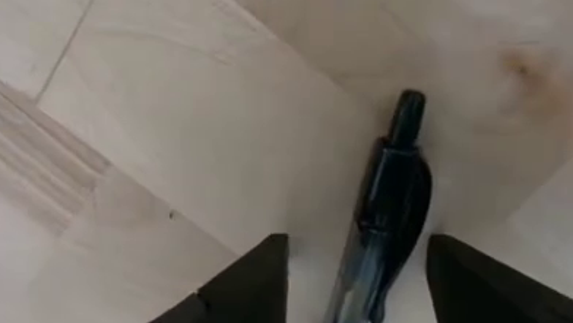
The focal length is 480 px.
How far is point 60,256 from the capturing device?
0.087m

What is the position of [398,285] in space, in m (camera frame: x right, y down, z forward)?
(0.020, 0.022, 0.084)

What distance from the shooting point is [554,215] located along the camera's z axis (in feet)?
0.251

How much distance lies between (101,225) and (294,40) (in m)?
0.047

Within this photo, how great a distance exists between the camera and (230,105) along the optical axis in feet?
0.240

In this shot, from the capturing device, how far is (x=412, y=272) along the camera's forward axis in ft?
0.273

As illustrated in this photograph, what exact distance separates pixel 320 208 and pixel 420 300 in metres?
0.026

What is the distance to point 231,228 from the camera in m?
0.079

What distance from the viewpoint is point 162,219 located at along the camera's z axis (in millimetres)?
79

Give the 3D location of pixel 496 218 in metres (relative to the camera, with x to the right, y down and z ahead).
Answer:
(0.034, 0.009, 0.076)

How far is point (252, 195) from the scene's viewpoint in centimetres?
7.7

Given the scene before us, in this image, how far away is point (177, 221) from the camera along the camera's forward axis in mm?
79

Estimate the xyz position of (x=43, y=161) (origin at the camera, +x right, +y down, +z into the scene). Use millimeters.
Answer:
(-41, 0, 82)

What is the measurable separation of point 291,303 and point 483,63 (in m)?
0.052

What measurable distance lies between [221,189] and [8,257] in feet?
0.142

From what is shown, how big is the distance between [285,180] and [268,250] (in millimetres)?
12

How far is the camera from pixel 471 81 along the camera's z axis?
0.231ft
